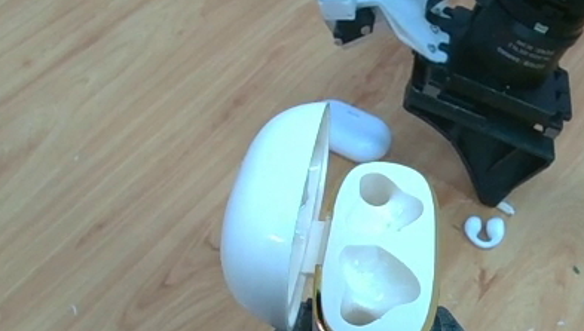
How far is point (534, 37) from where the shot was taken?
0.34 meters

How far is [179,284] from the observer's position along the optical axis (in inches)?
16.89

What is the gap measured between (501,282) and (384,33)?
257 mm

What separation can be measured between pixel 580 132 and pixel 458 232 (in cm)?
14.5

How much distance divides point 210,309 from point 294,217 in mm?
327

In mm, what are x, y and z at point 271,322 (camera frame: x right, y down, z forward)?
(-3, 28, 111)

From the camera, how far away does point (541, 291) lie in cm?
41.0

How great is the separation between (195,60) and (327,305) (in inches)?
18.49

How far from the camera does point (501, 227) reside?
43.3 cm

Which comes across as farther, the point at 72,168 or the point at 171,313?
the point at 72,168

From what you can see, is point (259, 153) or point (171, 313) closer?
point (259, 153)

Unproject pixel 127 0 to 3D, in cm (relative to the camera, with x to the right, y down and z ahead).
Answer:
(-14.2, -14.2, 61.0)

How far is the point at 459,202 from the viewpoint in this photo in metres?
0.46

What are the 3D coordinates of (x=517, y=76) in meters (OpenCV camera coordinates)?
(0.130, -0.051, 0.364)

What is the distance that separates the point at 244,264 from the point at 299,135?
0.03 m

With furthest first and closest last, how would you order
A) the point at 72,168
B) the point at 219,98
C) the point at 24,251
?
the point at 219,98 → the point at 72,168 → the point at 24,251

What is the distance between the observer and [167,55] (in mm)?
565

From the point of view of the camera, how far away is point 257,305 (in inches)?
4.23

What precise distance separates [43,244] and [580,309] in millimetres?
364

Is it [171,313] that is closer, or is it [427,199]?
[427,199]

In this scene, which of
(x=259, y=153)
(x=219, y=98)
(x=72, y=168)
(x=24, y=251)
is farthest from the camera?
(x=219, y=98)

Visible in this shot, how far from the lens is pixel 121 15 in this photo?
23.56 inches

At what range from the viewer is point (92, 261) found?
44.4cm
